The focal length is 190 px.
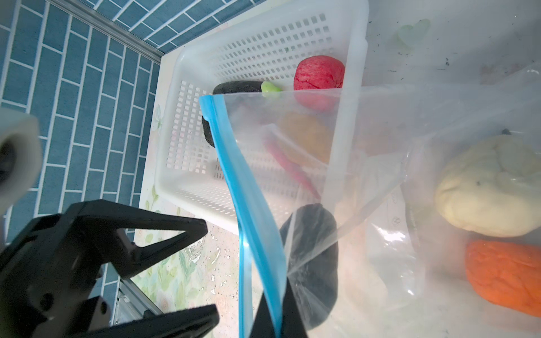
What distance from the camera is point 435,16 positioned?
235 millimetres

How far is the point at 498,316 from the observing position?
0.18 metres

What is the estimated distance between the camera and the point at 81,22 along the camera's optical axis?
530mm

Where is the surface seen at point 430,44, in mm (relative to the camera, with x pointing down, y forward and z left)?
(-153, 235, -191)

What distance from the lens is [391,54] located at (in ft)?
0.84

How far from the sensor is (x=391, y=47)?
0.26 meters

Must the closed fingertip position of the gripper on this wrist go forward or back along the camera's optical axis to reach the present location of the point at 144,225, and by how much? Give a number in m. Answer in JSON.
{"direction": "forward", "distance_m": 0.030}

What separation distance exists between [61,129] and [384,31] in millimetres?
772

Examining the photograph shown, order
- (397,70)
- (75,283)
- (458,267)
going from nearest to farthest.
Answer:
(75,283)
(458,267)
(397,70)

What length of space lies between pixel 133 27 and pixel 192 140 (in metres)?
0.47

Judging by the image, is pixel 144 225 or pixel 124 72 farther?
pixel 124 72

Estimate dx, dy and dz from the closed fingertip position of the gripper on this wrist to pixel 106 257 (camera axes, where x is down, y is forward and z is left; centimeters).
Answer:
(0.1, 3.4, 11.2)

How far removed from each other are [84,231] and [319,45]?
0.948ft

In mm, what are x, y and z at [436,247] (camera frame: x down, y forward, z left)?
(74, 212, -180)

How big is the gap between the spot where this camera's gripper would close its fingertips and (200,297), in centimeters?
41.2

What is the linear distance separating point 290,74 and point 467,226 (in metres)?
0.29

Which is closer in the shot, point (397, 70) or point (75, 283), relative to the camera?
point (75, 283)

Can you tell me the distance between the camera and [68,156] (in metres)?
0.53

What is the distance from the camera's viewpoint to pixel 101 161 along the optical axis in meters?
0.59

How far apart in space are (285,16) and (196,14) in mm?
406

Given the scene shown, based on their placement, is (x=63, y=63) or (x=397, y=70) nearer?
(x=397, y=70)

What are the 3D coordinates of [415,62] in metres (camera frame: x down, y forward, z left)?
(-0.135, 0.242, -0.178)

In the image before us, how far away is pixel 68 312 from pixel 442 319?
0.31m

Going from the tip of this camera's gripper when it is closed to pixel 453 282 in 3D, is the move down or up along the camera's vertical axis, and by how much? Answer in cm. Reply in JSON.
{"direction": "down", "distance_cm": 5.5}

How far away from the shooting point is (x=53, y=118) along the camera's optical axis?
0.50 meters

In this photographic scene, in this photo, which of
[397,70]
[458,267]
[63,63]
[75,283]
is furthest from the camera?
[63,63]

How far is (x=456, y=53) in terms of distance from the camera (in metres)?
0.22
